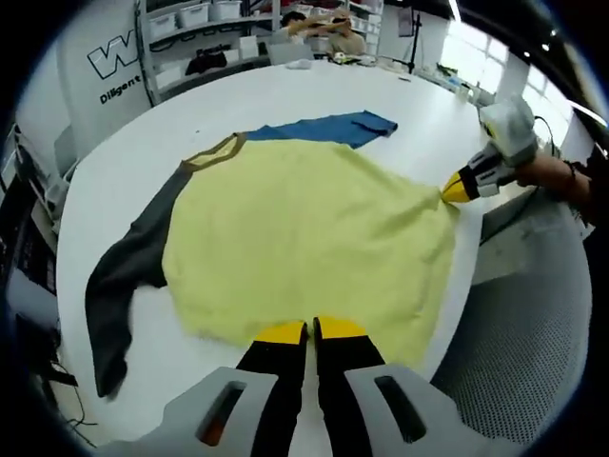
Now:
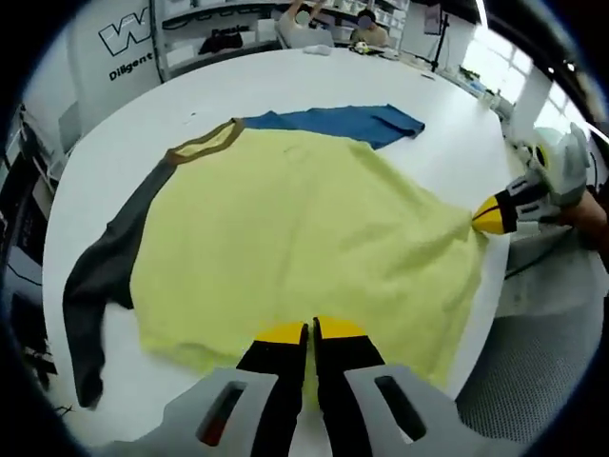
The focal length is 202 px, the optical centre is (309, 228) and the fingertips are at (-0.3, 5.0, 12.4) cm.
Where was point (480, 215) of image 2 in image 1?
[447, 189]
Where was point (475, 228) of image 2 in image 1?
[444, 200]
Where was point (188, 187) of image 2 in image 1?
[204, 190]
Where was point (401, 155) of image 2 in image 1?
[377, 151]
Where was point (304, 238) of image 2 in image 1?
[304, 218]
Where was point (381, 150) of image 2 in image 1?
[359, 149]
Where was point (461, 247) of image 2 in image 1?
[431, 215]
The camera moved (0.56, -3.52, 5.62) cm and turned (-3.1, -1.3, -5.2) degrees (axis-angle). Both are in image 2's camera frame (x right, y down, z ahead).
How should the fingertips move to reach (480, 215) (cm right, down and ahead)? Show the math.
Same point in image 1: (447, 189)
Lens distortion: too large to triangulate
Depth ≈ 18.5 cm
Right of the camera ≈ 21.4 cm
Down from the camera ≈ -1.6 cm
Offset = (right, down, depth) - fingertips = (21.4, -1.6, 18.5) - (-0.3, 5.0, 12.4) = (21.7, -6.6, 6.1) cm
If I closed now, would that point be between the fingertips? no
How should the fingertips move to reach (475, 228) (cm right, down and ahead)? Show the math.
Same point in image 1: (444, 200)
Lens distortion: too large to triangulate
Depth ≈ 19.7 cm
Right of the camera ≈ 21.6 cm
Down from the camera ≈ -0.1 cm
Offset = (right, down, depth) - fingertips = (21.6, -0.1, 19.7) - (-0.3, 5.0, 12.4) = (21.9, -5.1, 7.3) cm
If I closed now, would that point be between the fingertips? no
